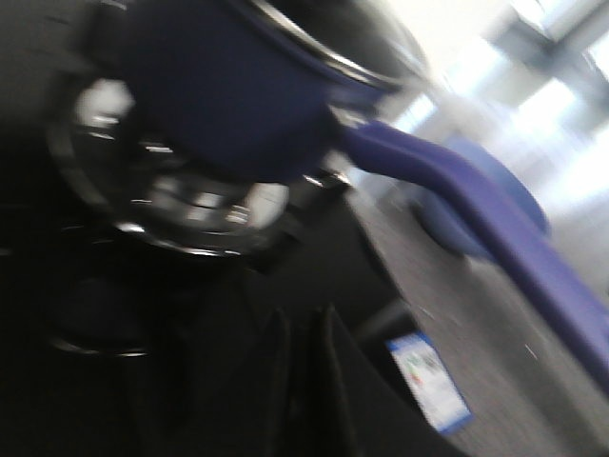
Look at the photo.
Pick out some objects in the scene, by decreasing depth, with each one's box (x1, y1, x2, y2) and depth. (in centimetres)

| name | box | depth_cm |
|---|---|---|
| blue bowl | [421, 136, 550, 261] | 46.2 |
| blue and white card | [386, 333, 473, 434] | 34.1 |
| black gas stove | [0, 127, 416, 456] | 23.2 |
| blue saucepan | [121, 0, 609, 394] | 21.9 |

